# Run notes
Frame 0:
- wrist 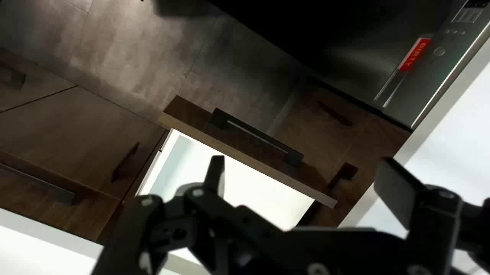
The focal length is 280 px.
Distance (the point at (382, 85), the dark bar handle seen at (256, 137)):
32 centimetres
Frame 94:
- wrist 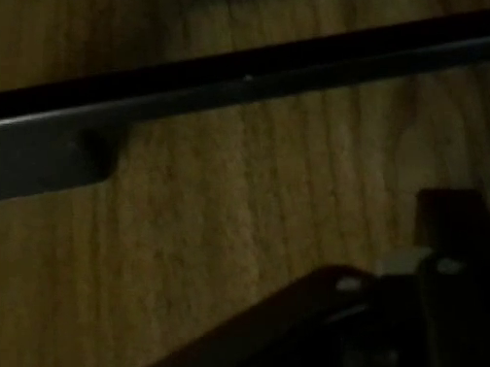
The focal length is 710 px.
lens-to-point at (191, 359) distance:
10 centimetres
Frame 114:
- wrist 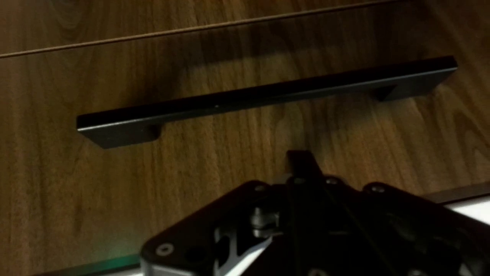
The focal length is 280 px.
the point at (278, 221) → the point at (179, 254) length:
5 centimetres
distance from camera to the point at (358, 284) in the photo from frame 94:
12 centimetres
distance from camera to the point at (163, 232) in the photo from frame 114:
9 centimetres
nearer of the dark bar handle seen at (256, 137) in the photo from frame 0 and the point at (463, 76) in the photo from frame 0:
the point at (463, 76) in the photo from frame 0
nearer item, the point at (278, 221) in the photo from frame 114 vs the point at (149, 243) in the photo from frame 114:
the point at (149, 243) in the photo from frame 114
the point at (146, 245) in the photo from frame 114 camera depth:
8 centimetres
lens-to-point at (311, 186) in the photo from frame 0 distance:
57 centimetres
